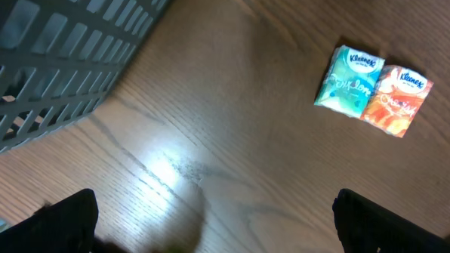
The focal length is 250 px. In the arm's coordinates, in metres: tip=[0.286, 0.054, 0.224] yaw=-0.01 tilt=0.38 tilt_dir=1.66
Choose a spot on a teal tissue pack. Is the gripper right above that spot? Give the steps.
Teal tissue pack: at (346, 91)
Going straight down, the gripper lands at: (219, 129)
Gap right in the image: about 0.148 m
Gap up in the image: about 0.050 m
Image right, in the arm's axes = (cos(yaw), sin(yaw)) = (cos(-0.01), sin(-0.01)) = (1.000, -0.010)
Image up, in the arm's axes = (-sin(yaw), cos(yaw)) = (0.010, 1.000)
Move = gap right * image right + gap up * image up = 0.148 * (1.000, -0.010) + 0.050 * (0.010, 1.000) = (0.148, 0.049) m
Goal = tip + move = (0.286, 0.054) + (0.148, 0.049) = (0.434, 0.103) m
Length of the move = sqrt(0.148^2 + 0.049^2) = 0.156 m
Lined up (within 0.02 m)? 0.156 >= 0.02, so no
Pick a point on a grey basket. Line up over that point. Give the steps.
Grey basket: at (59, 31)
Going straight down, the gripper lands at: (219, 129)
Gap right in the image: about -0.100 m
Gap up in the image: about 0.081 m
Image right, in the arm's axes = (cos(yaw), sin(yaw)) = (cos(-0.01), sin(-0.01)) = (1.000, -0.010)
Image up, in the arm's axes = (-sin(yaw), cos(yaw)) = (0.010, 1.000)
Move = gap right * image right + gap up * image up = -0.100 * (1.000, -0.010) + 0.081 * (0.010, 1.000) = (-0.099, 0.082) m
Goal = tip + move = (0.286, 0.054) + (-0.099, 0.082) = (0.187, 0.136) m
Length of the move = sqrt((-0.099)^2 + 0.082^2) = 0.129 m
Lined up to begin with (within 0.02 m)? 0.129 >= 0.02, so no
